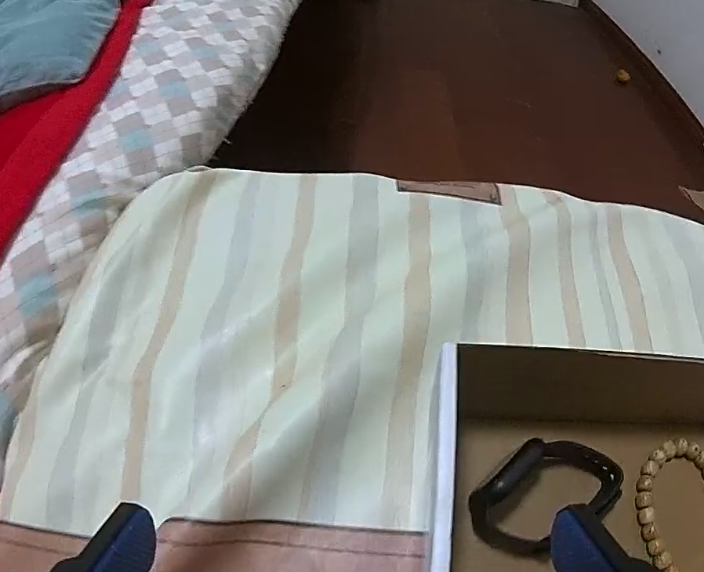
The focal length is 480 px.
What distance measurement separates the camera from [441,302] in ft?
0.842

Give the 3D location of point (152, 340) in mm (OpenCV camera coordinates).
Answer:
(-119, 30, 268)

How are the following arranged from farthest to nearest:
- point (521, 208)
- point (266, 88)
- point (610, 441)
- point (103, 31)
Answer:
point (266, 88)
point (103, 31)
point (521, 208)
point (610, 441)

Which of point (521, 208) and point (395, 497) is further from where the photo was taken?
point (521, 208)

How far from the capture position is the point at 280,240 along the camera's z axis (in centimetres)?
31.0

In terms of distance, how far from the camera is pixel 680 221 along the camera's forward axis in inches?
12.44

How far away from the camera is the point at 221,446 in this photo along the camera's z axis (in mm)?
221

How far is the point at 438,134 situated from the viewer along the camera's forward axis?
113.1cm

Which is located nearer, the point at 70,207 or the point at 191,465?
the point at 191,465

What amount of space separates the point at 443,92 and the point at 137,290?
117.5 cm

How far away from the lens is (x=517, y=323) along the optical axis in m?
0.264

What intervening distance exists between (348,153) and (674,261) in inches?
34.87

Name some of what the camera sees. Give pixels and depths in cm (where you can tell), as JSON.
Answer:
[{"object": "black wristband", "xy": [535, 493], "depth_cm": 20.3}, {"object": "open cardboard box", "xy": [442, 501], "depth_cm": 14.3}, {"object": "wooden bead bracelet", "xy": [680, 516]}]

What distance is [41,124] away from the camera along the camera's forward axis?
14.45 inches

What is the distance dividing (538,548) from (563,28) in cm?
199.8

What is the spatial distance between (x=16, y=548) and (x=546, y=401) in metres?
0.295

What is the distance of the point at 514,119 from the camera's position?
46.06 inches

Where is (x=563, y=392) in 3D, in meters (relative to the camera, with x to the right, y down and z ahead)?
(0.096, 0.045, 0.199)
